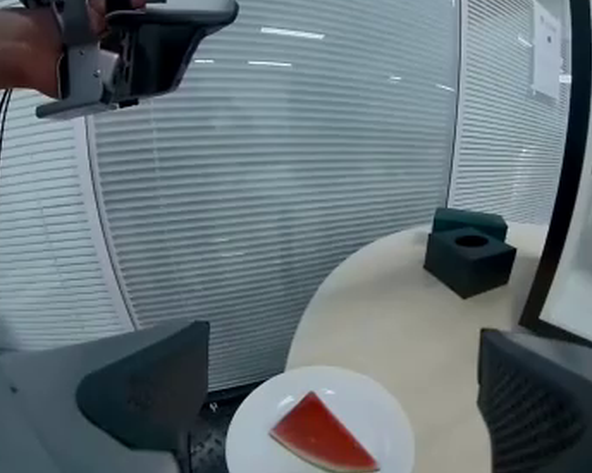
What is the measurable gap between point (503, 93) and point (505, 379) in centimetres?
117.9

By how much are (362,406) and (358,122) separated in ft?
2.202

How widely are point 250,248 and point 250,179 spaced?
0.628 ft

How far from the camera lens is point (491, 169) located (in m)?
0.847

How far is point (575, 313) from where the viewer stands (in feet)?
0.657

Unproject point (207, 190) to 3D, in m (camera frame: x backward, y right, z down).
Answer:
(-0.650, -0.225, -0.113)

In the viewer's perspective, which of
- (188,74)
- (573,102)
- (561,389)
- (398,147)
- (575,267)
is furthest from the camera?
(398,147)

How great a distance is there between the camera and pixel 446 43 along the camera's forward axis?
0.628m

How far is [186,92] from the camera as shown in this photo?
21.65 inches

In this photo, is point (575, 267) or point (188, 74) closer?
point (575, 267)

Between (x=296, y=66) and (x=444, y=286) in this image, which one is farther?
(x=296, y=66)

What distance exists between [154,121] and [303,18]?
447 millimetres

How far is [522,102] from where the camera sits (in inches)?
30.27

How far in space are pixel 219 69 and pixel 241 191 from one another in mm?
305

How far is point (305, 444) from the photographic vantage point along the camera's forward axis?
0.600 ft

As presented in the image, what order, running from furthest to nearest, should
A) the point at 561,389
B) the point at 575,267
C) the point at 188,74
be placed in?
1. the point at 188,74
2. the point at 575,267
3. the point at 561,389

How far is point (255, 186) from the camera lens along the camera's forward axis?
67.6 cm

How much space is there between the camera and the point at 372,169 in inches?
29.08

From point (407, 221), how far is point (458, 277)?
0.509 meters

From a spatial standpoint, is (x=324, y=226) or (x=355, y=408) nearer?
(x=355, y=408)

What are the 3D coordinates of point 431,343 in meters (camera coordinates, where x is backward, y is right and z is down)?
(-0.290, 0.163, 0.138)

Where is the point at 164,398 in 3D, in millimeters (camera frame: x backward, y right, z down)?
(-64, -36, 43)

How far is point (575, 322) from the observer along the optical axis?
192 millimetres
